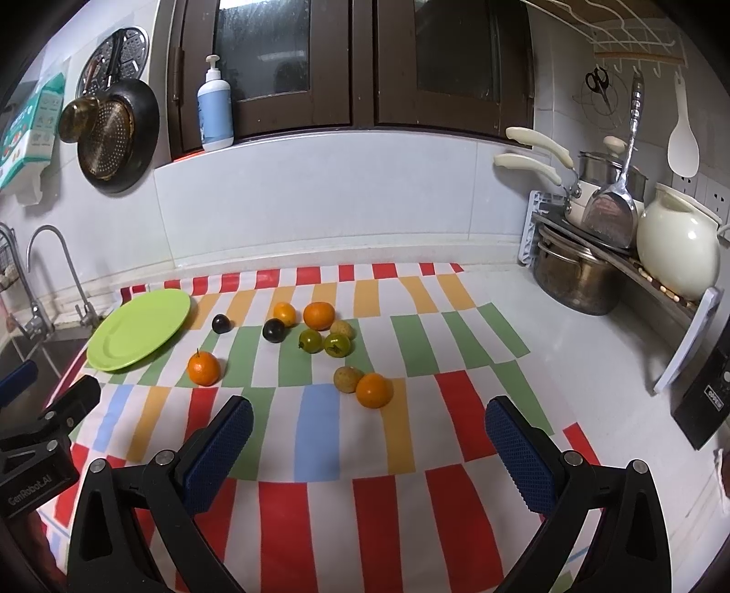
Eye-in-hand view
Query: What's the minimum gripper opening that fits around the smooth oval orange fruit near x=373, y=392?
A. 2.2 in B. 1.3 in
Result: B
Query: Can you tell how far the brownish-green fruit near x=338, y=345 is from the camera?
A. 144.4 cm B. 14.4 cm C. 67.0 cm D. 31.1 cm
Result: D
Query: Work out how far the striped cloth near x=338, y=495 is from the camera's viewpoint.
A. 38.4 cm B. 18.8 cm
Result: B
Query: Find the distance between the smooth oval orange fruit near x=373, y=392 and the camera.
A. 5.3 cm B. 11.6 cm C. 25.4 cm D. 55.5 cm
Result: C
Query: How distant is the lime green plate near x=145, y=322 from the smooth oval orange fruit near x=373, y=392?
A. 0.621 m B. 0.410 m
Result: B
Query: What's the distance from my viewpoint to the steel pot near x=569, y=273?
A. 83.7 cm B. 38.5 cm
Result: B
